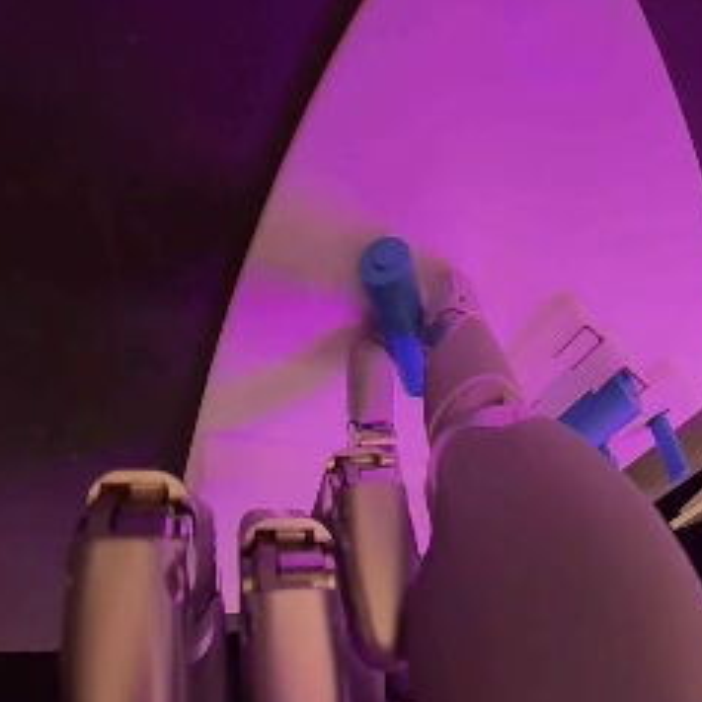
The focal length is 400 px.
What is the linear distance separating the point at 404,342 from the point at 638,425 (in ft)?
0.741

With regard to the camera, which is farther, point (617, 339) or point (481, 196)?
point (617, 339)

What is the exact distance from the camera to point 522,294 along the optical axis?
134mm

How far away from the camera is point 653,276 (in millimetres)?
140

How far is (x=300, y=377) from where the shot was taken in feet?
0.449

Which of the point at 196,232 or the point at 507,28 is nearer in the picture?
the point at 507,28

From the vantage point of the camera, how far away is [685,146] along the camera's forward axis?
101 millimetres

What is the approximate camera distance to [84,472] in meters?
0.145

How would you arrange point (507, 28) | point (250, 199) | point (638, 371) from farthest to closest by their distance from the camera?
point (638, 371)
point (250, 199)
point (507, 28)

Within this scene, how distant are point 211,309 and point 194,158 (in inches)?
1.46

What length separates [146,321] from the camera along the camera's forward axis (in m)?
0.111

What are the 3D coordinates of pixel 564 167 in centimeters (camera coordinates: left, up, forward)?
(-5.8, 4.6, 10.3)

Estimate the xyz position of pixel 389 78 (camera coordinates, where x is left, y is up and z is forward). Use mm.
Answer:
(-6, 47, 82)

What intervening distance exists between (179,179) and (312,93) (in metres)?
0.033

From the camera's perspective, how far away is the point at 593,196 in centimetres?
11.1

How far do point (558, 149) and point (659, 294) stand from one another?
0.099 metres

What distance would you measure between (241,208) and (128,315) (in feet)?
0.134

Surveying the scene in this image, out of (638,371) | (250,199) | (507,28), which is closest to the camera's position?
(507,28)

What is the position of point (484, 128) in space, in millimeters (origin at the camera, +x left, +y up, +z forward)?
(-30, 46, 93)

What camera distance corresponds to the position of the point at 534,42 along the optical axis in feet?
0.261

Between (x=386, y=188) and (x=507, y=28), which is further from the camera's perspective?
(x=386, y=188)

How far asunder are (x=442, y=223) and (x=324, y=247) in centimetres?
3.3

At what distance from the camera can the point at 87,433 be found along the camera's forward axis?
132 millimetres
